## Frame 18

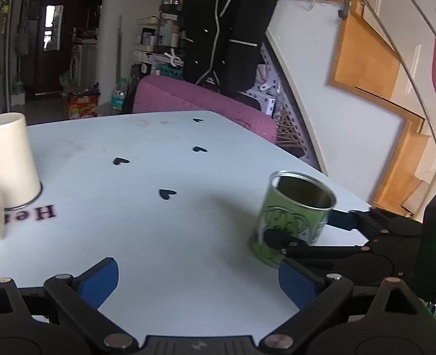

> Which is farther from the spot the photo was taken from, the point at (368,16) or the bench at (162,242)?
Out of the point at (368,16) and the bench at (162,242), the one further from the camera is the point at (368,16).
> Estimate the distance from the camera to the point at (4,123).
The camera is separated from the point at (4,123) by 228 millimeters.
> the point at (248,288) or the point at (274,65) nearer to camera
Of the point at (274,65) and the point at (248,288), the one nearer the lens is the point at (248,288).
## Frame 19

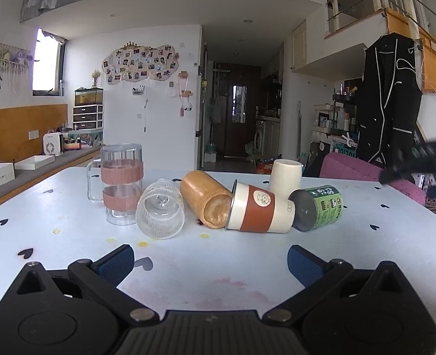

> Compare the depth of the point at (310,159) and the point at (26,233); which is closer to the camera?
Between the point at (26,233) and the point at (310,159), the nearer to the camera turns out to be the point at (26,233).
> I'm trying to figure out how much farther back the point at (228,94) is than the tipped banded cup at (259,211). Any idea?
From the viewpoint, the point at (228,94) is farther than the tipped banded cup at (259,211) by approximately 4036 millimeters.
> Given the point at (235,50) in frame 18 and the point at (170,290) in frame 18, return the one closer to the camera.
Comparing how far the point at (235,50) in frame 18 and the point at (170,290) in frame 18 are from the camera, the nearer is the point at (170,290) in frame 18.
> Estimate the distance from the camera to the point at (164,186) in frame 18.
The distance from the camera to the point at (164,186) in frame 18 is 376 millimeters.
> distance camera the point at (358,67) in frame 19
Along the camera's viewing axis, the point at (358,67) in frame 19 is 1450 millimeters out.
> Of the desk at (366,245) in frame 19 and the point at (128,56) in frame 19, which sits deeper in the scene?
Out of the desk at (366,245) in frame 19 and the point at (128,56) in frame 19, the one further from the camera is the point at (128,56) in frame 19.
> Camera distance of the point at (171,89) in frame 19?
Along the camera's viewing axis, the point at (171,89) in frame 19 is 2437 millimeters out.
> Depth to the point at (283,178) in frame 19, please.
The picture puts the point at (283,178) in frame 19 at a depth of 419 millimeters.
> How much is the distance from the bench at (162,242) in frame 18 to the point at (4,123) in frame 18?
distance from the bench at (162,242) in frame 18 to the point at (4,123) in frame 18 is roughly 228 millimeters
